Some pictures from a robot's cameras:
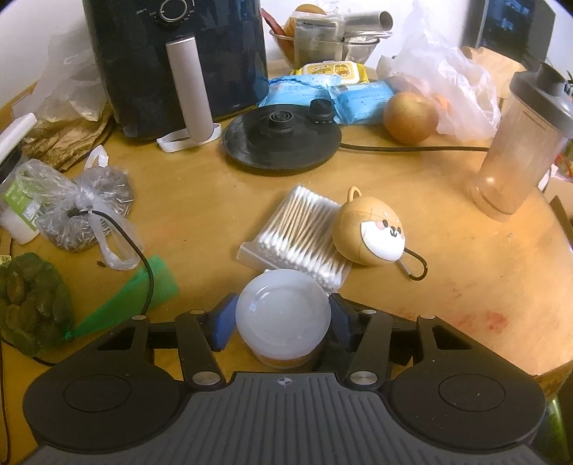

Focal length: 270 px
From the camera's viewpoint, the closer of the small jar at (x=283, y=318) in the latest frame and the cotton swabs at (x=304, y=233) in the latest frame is the small jar.
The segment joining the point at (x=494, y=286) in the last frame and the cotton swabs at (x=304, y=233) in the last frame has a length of 20.7 cm.
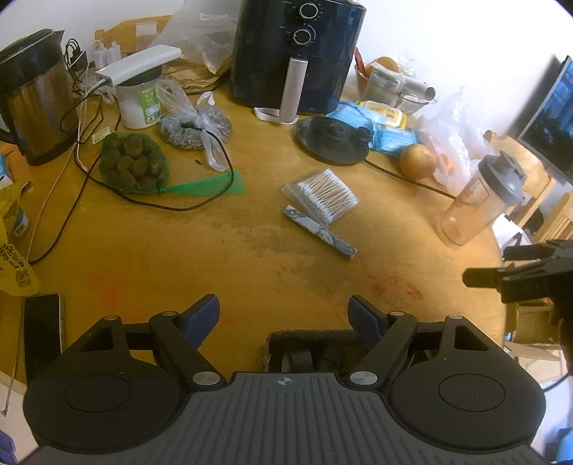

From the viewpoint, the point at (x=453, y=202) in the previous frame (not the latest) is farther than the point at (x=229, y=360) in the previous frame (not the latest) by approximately 8.7 cm.
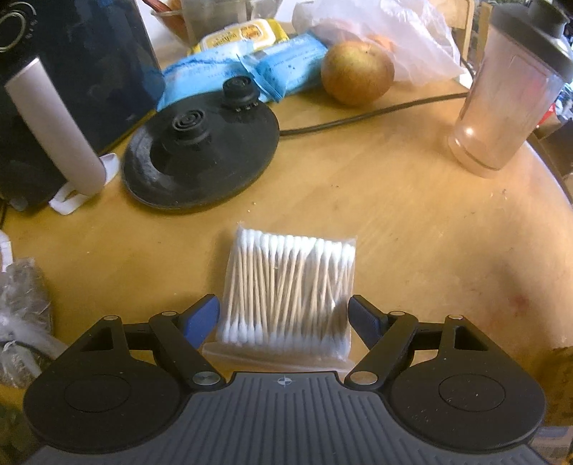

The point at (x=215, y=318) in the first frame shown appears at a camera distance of 10.7 cm.
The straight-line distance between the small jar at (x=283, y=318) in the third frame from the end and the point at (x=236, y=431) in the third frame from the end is 9.3 cm.
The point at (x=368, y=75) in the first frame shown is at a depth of 40.7 cm.
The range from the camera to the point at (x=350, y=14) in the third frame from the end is 29.7 cm.
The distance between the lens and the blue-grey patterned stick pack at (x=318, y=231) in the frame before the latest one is 37.3 cm.
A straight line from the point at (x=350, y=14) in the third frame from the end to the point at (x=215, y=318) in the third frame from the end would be 45.1 cm long.
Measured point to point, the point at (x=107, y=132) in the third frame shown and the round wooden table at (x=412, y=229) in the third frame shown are 30.1 cm apart.
